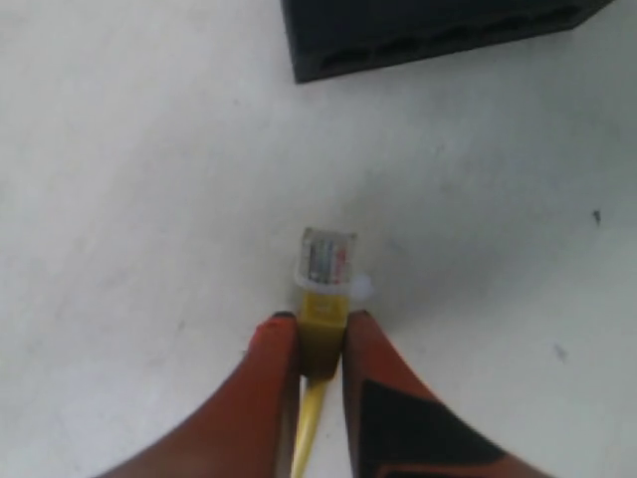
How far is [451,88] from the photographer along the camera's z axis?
14.5 centimetres

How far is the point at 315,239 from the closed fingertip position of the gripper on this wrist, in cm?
2.6

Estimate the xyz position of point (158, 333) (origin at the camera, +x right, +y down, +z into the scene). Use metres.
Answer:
(-0.044, 0.033, 0.138)

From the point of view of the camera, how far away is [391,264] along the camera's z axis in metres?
0.14

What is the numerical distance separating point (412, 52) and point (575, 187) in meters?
0.06

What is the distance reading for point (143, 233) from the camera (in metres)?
0.14

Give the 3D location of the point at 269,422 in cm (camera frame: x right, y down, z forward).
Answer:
(-0.7, 3.0, 7.2)

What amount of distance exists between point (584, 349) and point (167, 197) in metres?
0.13

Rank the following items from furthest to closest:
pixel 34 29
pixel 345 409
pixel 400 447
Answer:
pixel 34 29, pixel 345 409, pixel 400 447

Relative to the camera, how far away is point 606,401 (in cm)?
14.3

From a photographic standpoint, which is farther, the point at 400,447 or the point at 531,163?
the point at 531,163

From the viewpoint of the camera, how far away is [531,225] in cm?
14.4

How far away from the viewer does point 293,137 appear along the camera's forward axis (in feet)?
0.47

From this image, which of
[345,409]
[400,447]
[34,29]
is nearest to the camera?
[400,447]

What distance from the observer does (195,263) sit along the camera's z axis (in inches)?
5.47

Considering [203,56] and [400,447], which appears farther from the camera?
[203,56]

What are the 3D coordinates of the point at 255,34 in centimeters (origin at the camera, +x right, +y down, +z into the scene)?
(-1.8, -5.3, 14.2)

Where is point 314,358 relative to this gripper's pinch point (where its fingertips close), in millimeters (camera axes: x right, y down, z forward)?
(-2, 2, -4)

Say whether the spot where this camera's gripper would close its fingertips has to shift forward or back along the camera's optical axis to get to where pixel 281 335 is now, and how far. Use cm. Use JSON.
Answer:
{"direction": "back", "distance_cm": 1.8}

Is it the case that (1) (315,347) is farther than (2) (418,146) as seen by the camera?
No

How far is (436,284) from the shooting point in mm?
142

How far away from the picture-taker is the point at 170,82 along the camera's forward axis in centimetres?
14.1

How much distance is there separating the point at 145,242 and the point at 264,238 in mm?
33

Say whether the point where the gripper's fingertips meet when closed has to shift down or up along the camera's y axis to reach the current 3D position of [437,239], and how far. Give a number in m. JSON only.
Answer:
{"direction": "up", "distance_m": 0.025}

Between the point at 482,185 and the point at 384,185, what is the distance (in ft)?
0.09

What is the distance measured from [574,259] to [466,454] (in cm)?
9.9

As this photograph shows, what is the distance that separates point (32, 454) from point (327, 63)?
133mm
